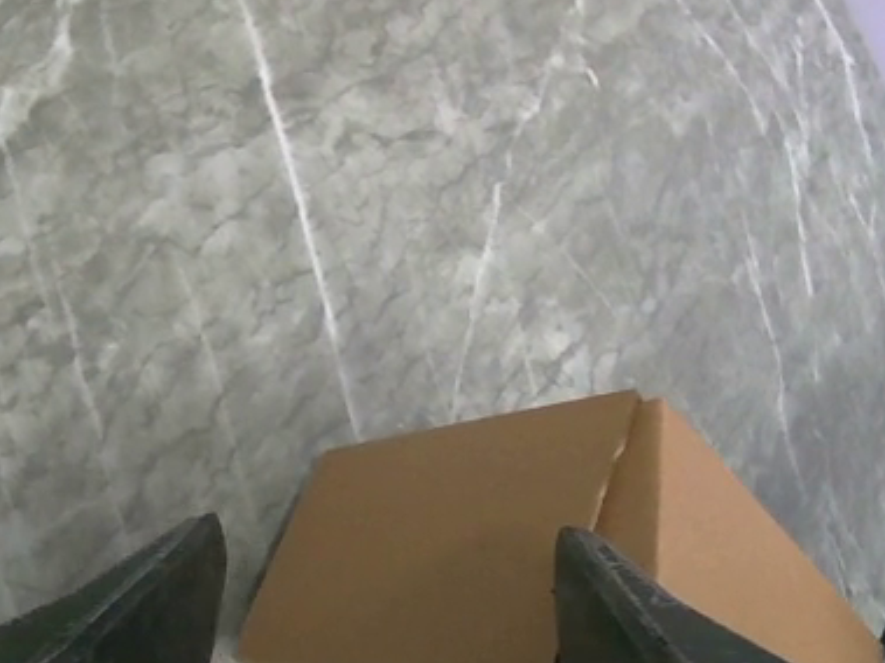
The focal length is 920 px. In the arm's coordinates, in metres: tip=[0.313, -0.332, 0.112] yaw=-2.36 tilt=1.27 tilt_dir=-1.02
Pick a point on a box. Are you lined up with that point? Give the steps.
Box: at (402, 615)
Going straight down, the gripper lands at: (166, 602)
Error right in the image ≈ 0.024 m
Error up in the image ≈ -0.007 m
Image right, in the arm's axes = (cos(yaw), sin(yaw)) = (cos(-2.36), sin(-2.36)) = (-0.710, -0.704)
Image up, in the arm's axes = (-sin(yaw), cos(yaw)) = (0.704, -0.710)
Move = error right × image right + error up × image up = 0.024 × (-0.710, -0.704) + (-0.007) × (0.704, -0.710) = (-0.022, -0.012) m
Goal = tip + move = (0.313, -0.332) + (-0.022, -0.012) = (0.291, -0.344) m
Distance to move = √((-0.022)² + (-0.012)²) = 0.025 m
Lined up (within 0.02 m)? 0.025 ≥ 0.02, so no
